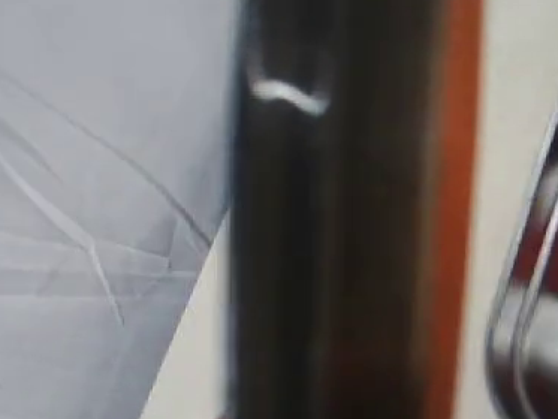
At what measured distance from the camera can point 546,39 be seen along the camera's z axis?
375 mm

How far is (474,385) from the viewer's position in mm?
344

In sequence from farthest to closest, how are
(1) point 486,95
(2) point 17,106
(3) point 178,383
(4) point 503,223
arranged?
(3) point 178,383 > (2) point 17,106 > (1) point 486,95 > (4) point 503,223

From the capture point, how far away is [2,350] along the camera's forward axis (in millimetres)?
565

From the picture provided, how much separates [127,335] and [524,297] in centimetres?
41.6

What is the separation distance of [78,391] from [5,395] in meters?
0.06

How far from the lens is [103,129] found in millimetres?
550

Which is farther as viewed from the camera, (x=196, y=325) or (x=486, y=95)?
(x=196, y=325)

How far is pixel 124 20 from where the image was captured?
0.53 meters

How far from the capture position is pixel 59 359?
1.941 feet

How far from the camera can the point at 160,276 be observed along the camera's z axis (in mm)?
617

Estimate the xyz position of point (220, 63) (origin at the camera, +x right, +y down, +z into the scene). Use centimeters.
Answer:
(-4.6, -11.5, 58.4)

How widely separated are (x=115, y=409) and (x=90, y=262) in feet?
0.46

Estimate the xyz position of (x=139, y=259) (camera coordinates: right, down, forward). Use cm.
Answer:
(-11.2, 4.1, 60.1)

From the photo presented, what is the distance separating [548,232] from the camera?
0.899 ft

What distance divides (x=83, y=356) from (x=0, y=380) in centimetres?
6.2

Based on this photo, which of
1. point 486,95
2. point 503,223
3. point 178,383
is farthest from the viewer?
point 178,383

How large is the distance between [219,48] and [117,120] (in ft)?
0.32

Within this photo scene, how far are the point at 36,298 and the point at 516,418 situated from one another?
16.16 inches

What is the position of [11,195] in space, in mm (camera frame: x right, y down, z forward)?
(-188, -10, 531)

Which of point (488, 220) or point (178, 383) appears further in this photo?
point (178, 383)

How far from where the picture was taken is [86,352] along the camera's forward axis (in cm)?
60.2

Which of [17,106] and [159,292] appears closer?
[17,106]
